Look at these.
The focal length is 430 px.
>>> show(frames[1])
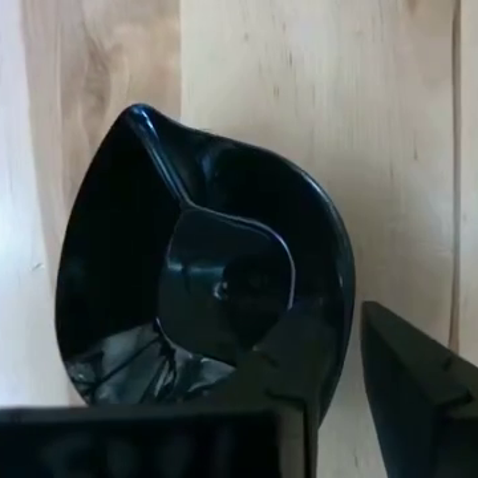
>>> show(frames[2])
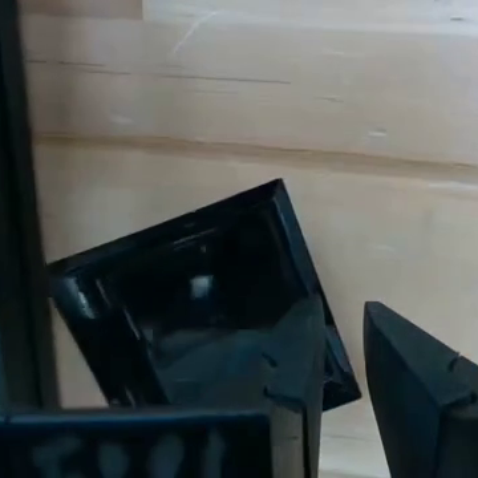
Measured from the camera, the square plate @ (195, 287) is 117 mm away.
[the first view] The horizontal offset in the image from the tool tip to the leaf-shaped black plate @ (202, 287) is 42 mm left.
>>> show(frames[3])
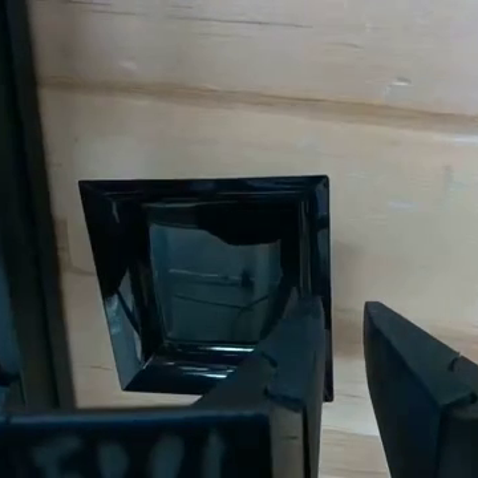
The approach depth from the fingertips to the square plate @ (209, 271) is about 13 mm.
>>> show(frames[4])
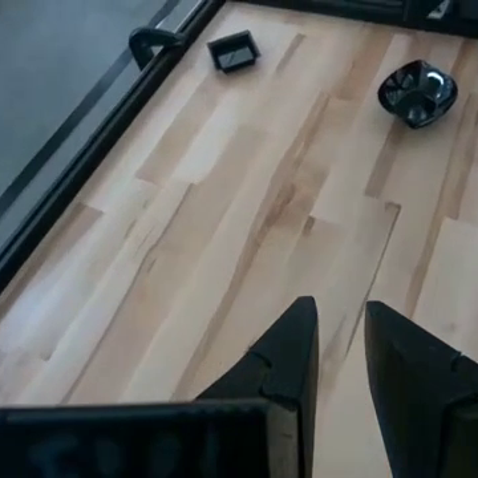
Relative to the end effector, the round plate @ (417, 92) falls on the right.
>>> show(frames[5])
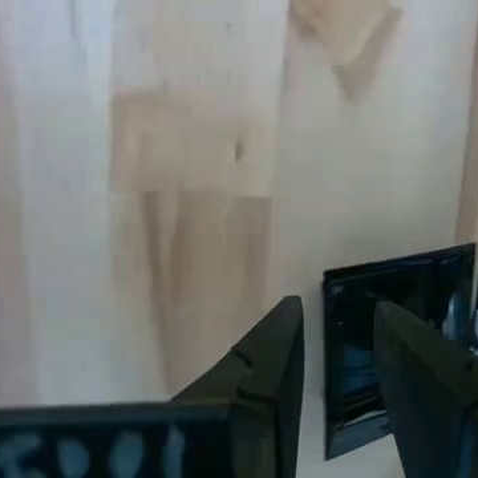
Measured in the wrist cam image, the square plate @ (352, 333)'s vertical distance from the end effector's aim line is 22 mm down.
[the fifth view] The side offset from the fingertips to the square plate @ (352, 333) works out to 5 mm right.
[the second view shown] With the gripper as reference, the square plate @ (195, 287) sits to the left.
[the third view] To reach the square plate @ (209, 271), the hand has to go left.
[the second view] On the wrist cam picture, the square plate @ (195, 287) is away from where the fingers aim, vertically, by 4 mm up.
